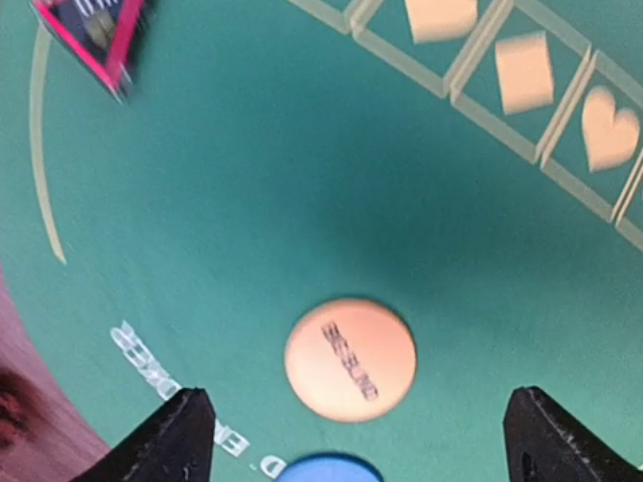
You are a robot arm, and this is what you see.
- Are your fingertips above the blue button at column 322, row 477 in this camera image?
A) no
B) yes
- B
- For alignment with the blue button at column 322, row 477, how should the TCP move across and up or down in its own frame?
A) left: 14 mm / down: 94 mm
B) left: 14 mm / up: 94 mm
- A
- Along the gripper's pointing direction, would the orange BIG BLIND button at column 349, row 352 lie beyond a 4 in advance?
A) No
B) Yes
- A
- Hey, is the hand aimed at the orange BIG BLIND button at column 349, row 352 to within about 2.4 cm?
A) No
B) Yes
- A
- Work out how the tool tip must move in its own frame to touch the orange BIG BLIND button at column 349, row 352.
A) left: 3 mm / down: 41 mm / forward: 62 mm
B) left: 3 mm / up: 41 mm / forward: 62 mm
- A
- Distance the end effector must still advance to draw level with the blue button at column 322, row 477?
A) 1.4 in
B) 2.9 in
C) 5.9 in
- A
